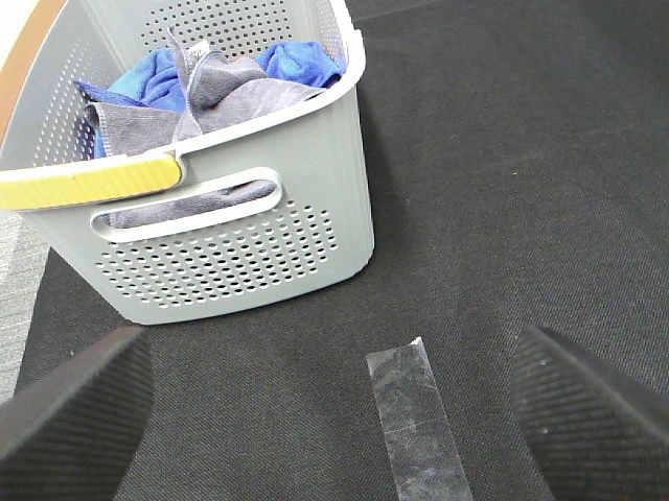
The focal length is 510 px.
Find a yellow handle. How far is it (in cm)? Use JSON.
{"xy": [95, 183], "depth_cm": 29.1}
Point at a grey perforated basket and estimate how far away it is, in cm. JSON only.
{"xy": [262, 262], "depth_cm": 38.4}
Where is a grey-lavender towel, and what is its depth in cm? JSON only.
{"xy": [225, 93], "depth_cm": 45.9}
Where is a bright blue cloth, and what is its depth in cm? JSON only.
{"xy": [158, 73], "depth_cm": 55.8}
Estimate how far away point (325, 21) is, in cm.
50.2
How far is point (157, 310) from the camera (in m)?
0.415
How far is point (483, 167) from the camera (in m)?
0.499
